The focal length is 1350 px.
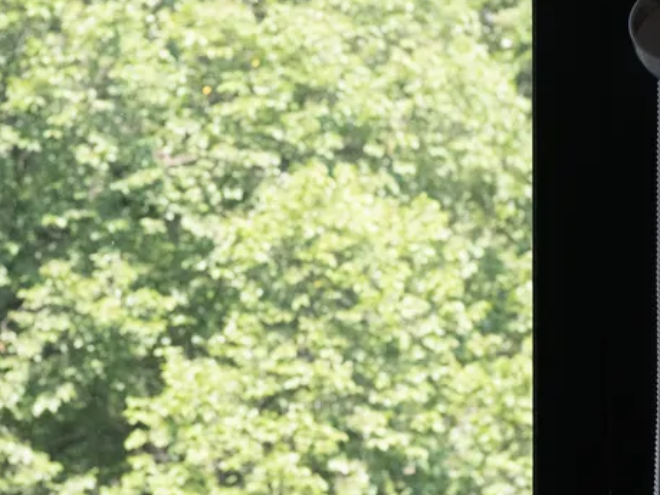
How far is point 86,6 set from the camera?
192 centimetres

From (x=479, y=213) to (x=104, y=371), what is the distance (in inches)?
22.6

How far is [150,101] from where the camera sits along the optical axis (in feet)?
6.27

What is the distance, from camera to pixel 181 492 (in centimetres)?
190

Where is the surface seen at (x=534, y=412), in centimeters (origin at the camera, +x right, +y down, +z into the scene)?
(28, 23, 187)

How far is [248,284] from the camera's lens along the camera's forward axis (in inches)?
74.8

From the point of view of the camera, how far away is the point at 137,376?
191cm

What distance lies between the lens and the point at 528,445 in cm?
188

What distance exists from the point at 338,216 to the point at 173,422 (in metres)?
0.37

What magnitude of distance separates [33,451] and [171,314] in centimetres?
28

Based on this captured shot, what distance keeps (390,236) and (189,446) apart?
0.41 m

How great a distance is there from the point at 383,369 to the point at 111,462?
41cm

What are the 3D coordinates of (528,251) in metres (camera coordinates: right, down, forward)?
(0.27, 0.01, 1.89)

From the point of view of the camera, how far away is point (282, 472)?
189 centimetres

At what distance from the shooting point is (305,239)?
1.89 metres

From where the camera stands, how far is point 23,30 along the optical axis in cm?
192

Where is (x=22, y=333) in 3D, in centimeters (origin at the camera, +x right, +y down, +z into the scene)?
(-44, 12, 192)

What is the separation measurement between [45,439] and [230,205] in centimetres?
43
